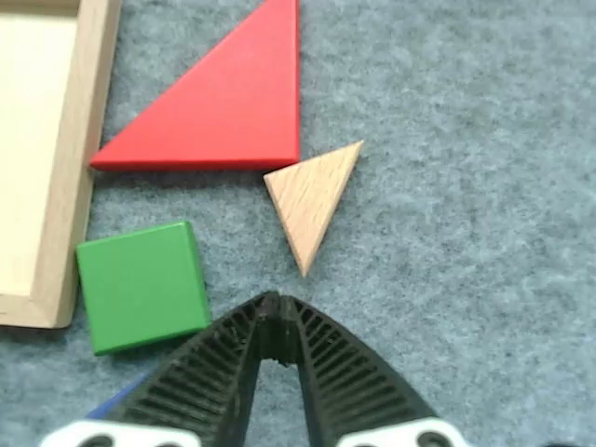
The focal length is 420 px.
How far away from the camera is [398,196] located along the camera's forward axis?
142 mm

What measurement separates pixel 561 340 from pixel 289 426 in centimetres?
9.1

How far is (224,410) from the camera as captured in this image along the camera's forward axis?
8.0cm

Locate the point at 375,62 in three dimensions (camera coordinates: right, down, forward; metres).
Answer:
(0.024, -0.057, 0.150)

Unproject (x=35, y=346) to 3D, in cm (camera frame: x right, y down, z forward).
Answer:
(-8.7, 3.9, 13.4)

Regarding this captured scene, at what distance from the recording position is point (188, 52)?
150 mm

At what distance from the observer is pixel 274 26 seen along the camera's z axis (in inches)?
5.60

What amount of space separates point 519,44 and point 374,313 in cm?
10.9

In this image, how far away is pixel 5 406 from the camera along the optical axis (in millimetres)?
131

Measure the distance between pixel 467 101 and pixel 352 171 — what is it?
0.158ft

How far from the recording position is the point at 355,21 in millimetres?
152

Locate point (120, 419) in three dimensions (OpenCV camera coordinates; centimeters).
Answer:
(-3.4, 3.5, 7.6)

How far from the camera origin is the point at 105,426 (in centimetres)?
7.1

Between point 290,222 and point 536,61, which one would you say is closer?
point 290,222

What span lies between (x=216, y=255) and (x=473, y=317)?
3.38 inches

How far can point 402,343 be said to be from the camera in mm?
135

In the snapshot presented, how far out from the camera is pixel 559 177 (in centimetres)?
14.3

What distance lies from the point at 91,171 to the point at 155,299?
50 millimetres

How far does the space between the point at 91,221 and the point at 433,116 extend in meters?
0.121
